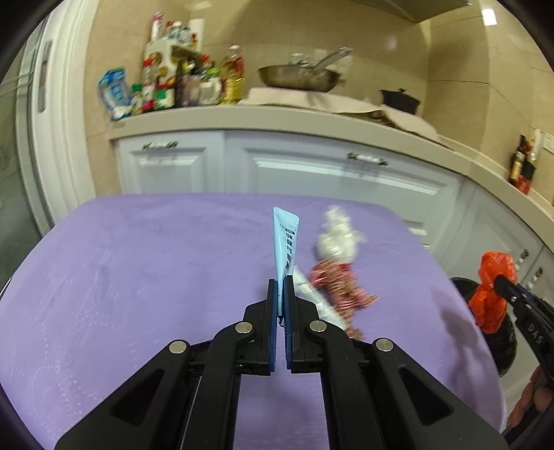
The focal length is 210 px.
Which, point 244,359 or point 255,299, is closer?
point 244,359

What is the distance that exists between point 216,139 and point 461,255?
2.912 ft

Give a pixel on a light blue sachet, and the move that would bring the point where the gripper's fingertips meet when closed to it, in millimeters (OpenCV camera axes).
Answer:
(286, 242), offset (5, -27, 23)

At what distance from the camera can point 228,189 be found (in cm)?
62.0

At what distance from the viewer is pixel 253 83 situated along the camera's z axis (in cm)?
77.5

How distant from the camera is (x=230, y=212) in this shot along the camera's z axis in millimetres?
368

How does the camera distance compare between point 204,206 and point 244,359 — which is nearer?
point 244,359

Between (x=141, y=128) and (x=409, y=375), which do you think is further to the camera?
(x=141, y=128)

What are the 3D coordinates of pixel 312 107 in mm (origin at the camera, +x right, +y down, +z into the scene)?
(94, -360, 529)

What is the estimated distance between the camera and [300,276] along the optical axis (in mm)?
235

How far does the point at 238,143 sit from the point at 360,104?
384mm

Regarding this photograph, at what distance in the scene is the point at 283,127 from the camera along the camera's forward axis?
0.49 meters

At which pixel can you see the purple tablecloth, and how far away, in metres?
[139, 277], 0.220 metres

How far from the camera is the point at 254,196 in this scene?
0.42 m

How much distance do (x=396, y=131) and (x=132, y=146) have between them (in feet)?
2.60

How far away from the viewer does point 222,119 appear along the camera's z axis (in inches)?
18.95

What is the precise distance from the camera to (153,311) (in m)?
0.19

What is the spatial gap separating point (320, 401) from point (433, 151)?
671 mm

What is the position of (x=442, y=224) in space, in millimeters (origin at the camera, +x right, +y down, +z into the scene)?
(626, -31, 645)
